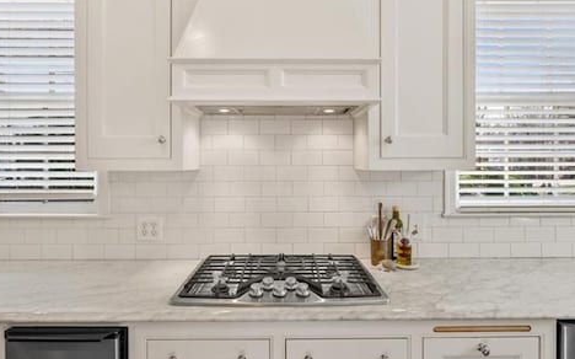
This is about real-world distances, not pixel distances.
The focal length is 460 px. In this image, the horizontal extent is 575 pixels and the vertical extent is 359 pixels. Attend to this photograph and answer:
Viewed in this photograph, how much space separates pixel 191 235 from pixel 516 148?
64.1 inches

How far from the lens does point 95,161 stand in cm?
185

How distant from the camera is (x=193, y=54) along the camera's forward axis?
1655mm

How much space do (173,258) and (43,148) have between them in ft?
2.68

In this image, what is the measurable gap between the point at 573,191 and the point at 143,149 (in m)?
2.02

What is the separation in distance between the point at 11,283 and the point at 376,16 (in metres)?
1.78

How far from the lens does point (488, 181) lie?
2.27m

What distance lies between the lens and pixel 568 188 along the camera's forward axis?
2.28m

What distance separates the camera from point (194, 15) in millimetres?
1741

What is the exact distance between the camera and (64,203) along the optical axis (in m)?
2.25

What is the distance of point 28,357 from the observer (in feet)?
4.85

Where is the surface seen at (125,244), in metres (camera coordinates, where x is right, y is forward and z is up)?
(-0.78, 2.22, -0.31)

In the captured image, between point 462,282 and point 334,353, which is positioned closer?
point 334,353

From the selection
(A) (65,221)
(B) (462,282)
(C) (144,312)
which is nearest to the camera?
(C) (144,312)

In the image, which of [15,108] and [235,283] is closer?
[235,283]

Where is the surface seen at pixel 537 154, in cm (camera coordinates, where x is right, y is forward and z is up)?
(121, 225, 12)

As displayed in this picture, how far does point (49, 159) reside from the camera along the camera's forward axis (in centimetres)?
221

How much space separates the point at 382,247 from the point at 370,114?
621mm

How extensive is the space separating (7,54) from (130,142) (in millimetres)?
910

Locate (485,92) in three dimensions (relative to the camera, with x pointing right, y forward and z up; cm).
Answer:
(96, 225, 42)

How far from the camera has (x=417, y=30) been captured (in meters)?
1.88

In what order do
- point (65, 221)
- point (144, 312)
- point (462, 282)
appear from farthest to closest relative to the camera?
point (65, 221) → point (462, 282) → point (144, 312)

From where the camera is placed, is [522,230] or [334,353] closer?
[334,353]
